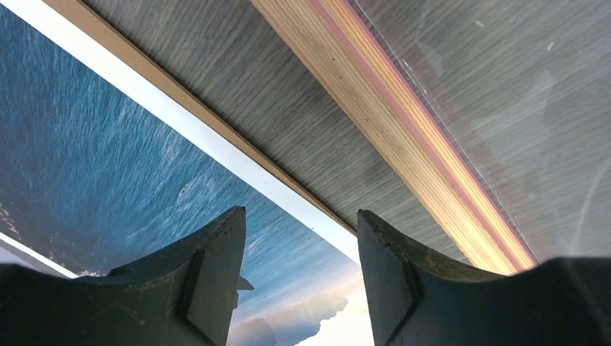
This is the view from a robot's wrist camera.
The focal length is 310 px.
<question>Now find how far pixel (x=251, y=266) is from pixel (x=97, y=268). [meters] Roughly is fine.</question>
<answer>0.18 meters</answer>
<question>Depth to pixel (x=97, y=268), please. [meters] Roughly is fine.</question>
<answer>0.30 meters</answer>
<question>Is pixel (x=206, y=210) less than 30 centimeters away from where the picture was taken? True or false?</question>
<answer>true</answer>
